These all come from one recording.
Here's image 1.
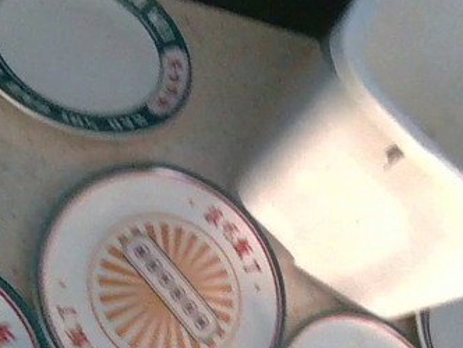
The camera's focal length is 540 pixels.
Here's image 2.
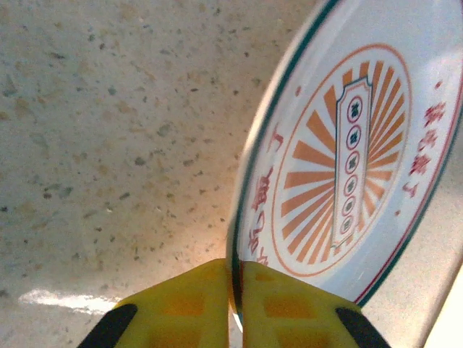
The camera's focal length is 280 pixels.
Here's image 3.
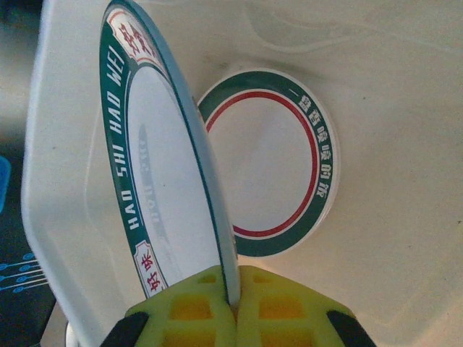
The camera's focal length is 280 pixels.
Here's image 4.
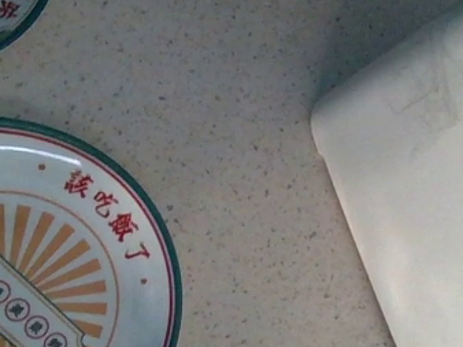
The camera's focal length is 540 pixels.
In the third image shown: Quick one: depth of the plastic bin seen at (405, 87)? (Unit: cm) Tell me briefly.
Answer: Its depth is about 21.5 cm.
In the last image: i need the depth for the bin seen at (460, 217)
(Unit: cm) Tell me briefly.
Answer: That's 29.1 cm.
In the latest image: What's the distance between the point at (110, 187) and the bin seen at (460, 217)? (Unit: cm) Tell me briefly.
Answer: About 19.7 cm.
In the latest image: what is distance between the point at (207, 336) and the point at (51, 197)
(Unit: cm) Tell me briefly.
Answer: Close to 12.1 cm.
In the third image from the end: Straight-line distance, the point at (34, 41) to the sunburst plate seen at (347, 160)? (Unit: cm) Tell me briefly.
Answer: I'd say 12.4 cm.
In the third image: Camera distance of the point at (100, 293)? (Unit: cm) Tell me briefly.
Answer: That's 20.4 cm.
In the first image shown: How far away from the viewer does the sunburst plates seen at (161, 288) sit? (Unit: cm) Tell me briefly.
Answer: Approximately 36.5 cm.
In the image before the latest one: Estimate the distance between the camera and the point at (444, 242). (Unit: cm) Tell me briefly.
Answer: It's about 20.2 cm away.
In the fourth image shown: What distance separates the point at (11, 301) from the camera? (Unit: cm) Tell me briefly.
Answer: Roughly 27.2 cm from the viewpoint.
